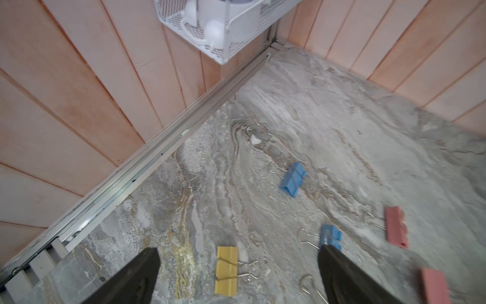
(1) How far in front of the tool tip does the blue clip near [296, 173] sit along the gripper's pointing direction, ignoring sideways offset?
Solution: 6.7 in.
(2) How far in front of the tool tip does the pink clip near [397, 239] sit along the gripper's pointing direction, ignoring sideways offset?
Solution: 4.1 in.
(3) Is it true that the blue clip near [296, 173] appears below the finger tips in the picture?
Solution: Nope.
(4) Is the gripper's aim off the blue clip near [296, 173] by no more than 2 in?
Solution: Nope.
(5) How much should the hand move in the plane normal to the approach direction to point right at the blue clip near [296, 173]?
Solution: Right 3.7 in / down 2.4 in.
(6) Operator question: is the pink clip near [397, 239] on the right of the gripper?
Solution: Yep.
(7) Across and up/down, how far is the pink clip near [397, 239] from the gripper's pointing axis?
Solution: Right 9.0 in / down 4.8 in.
